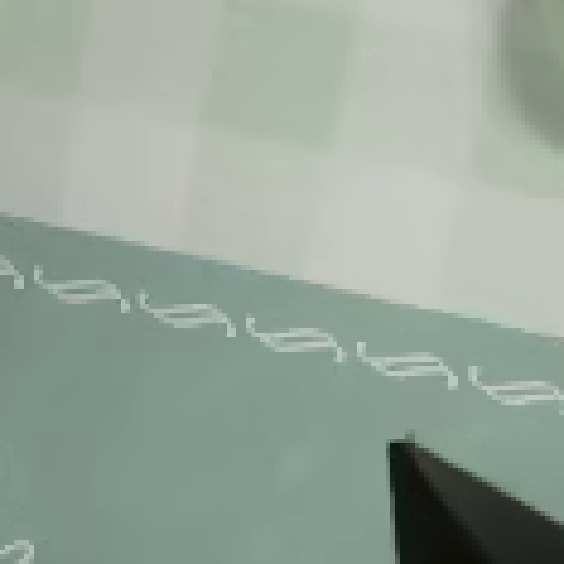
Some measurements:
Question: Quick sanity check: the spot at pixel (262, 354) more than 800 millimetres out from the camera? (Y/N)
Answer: N

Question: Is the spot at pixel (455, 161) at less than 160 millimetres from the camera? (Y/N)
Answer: N

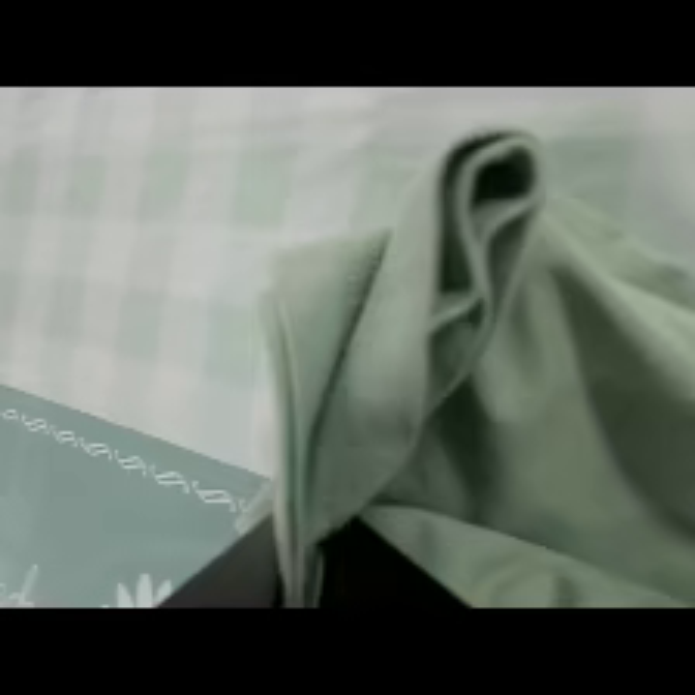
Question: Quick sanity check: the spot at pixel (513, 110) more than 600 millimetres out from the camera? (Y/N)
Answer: N

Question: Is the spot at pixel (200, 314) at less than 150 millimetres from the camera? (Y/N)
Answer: N

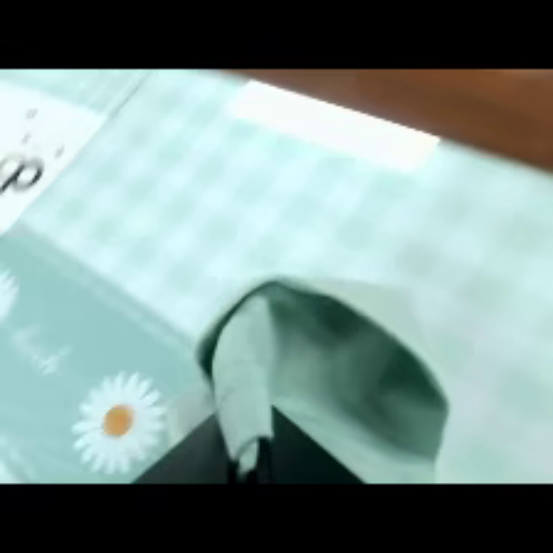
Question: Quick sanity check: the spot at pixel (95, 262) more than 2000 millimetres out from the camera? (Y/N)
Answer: N

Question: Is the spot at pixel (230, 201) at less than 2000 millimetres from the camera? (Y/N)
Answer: Y

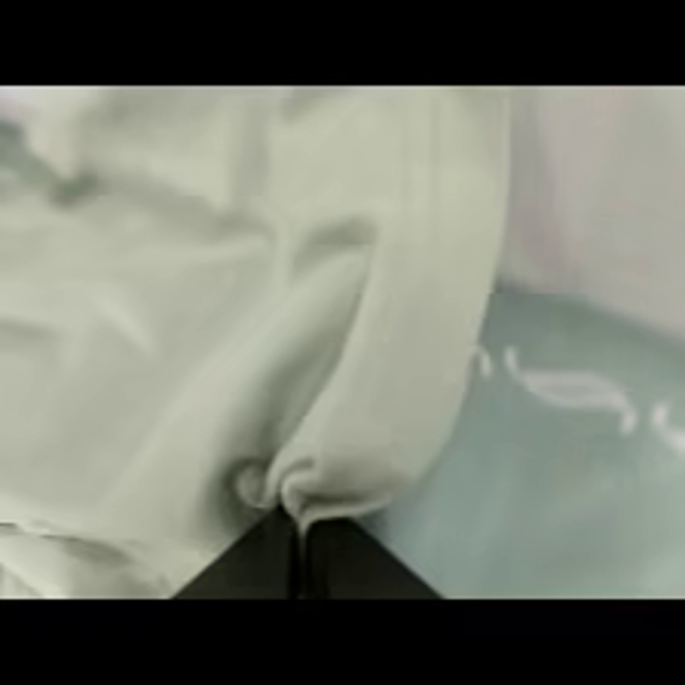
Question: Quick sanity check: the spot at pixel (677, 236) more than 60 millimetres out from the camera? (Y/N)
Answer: Y

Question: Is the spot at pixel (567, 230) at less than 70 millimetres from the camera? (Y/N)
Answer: N

